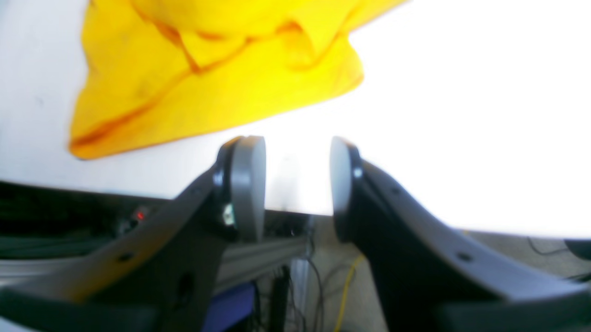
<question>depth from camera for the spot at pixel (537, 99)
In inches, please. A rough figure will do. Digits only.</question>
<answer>6</answer>
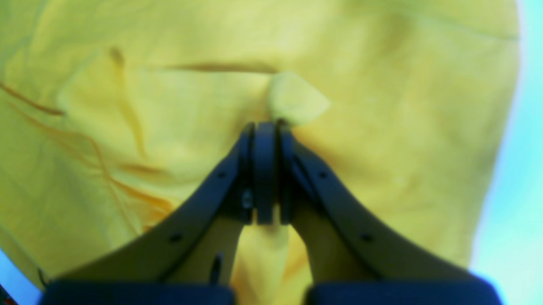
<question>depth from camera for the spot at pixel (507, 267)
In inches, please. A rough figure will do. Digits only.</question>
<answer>5</answer>
